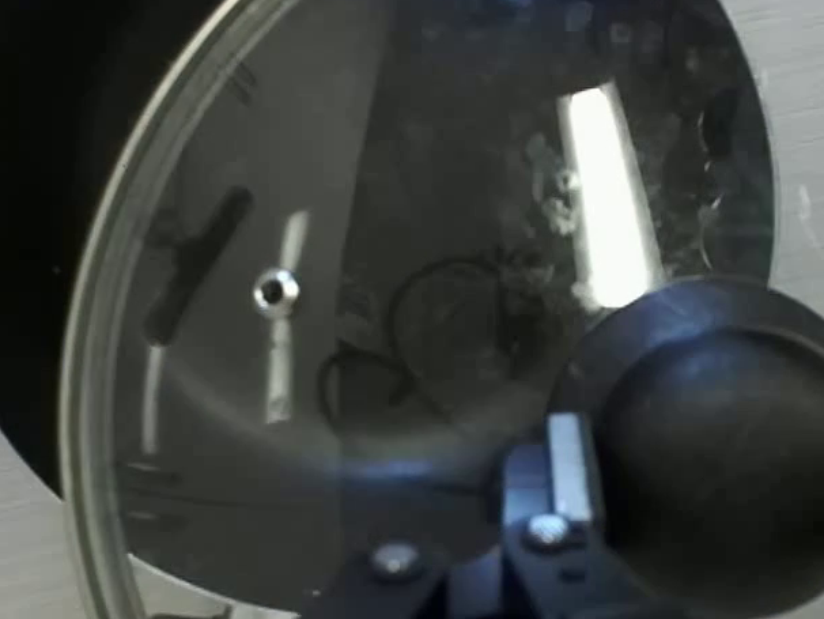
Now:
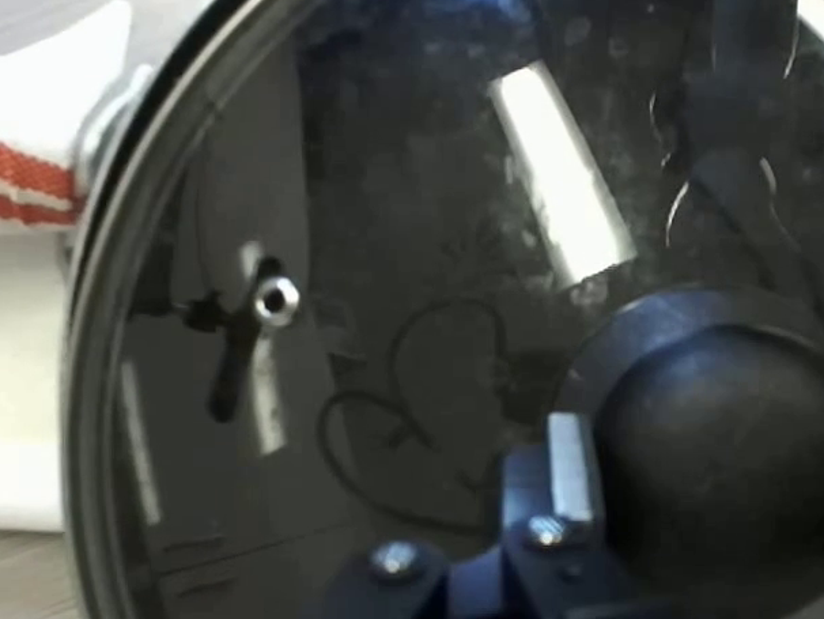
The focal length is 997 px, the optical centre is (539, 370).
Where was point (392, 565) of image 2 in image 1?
on the gripper
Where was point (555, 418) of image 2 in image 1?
moved
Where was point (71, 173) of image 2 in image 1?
out of view
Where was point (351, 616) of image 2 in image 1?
on the gripper
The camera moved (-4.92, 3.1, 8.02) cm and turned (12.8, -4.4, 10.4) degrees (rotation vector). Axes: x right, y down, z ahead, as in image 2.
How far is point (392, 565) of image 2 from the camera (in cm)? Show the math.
Same point in image 1: it moves with the camera, so can't triangulate
Depth ≈ 11.5 cm
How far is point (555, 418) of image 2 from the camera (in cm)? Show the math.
Same point in image 1: it moved, so can't triangulate
Depth ≈ 16.0 cm
